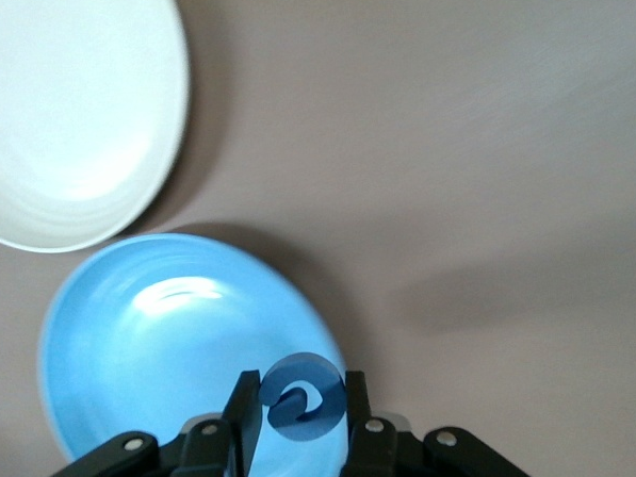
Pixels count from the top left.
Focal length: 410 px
Operator: From where this photo was taken, how far away is the spot at pixel (493, 239)?
[A] 122 millimetres [B] 217 millimetres
Robot: B
Operator: How far off is the blue letter at (299, 408) from whoever took this picture?
[A] 239 millimetres [B] 146 millimetres
Robot: B
Operator: Guess how far the spot at pixel (303, 418) is from the lens.
[A] 80 millimetres [B] 268 millimetres [C] 44 millimetres [D] 146 millimetres
Robot: D
Operator: Estimate depth: the spot at pixel (295, 202).
[A] 455 millimetres [B] 239 millimetres
Robot: B
Operator: What distance separates the spot at pixel (516, 297) from the camera?
[A] 218 millimetres [B] 439 millimetres
Robot: A
Operator: How far is the spot at pixel (303, 418) to the spot at pixel (471, 133)?
[A] 161 millimetres [B] 231 millimetres
Robot: A
Operator: How far is the spot at pixel (471, 133) from me, looking through this camera?
[A] 1207 millimetres [B] 676 millimetres [C] 379 millimetres [D] 212 millimetres
Robot: D
Operator: What's the as-the-crow-flies distance from the blue letter at (299, 408) to the spot at pixel (493, 239)?
[A] 638 millimetres [B] 295 millimetres [C] 137 millimetres [D] 1378 millimetres
Robot: C
